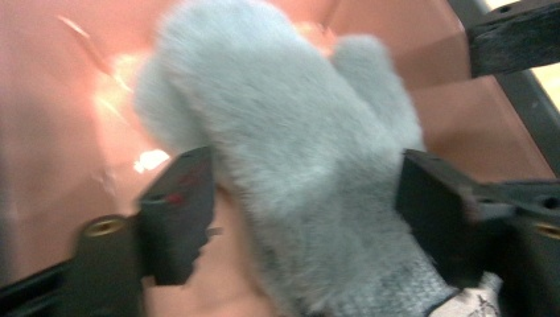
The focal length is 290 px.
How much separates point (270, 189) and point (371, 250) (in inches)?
1.53

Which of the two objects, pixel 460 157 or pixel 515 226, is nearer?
pixel 515 226

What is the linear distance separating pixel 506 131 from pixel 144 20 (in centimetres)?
19.3

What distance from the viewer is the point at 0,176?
0.084m

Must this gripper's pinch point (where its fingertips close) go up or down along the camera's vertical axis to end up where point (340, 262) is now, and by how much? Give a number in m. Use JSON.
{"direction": "down", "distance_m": 0.026}

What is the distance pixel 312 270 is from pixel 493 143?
11.0cm

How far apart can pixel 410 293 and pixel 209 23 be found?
0.376ft

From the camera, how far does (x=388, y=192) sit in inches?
3.82

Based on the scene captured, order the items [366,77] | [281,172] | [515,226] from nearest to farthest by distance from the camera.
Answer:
[515,226], [281,172], [366,77]

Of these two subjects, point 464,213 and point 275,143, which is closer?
point 464,213

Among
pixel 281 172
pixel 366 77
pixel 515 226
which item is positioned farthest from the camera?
pixel 366 77

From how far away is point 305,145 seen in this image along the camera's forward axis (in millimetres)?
93

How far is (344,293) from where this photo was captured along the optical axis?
3.47 inches

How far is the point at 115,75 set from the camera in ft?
0.565

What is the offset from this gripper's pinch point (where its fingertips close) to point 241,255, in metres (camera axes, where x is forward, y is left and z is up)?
(0.040, 0.031, -0.044)

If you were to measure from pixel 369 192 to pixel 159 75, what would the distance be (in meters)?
0.092

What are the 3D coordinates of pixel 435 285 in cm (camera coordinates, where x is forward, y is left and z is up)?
(8.9, -4.9, -4.0)

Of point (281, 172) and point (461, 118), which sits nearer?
point (281, 172)

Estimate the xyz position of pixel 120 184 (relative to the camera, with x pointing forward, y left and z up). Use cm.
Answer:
(15.4, 8.6, -1.4)

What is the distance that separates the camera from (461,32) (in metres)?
0.134

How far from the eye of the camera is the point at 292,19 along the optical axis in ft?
0.669

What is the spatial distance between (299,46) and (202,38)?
36 millimetres

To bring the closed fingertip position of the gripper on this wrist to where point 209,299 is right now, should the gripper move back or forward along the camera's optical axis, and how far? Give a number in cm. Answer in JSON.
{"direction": "forward", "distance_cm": 3.1}

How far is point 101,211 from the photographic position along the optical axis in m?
0.136

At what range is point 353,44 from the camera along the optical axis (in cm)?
14.0

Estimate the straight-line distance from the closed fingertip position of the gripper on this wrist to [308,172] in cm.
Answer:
2.1

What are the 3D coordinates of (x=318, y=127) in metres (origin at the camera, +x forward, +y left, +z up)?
(0.096, -0.013, 0.010)
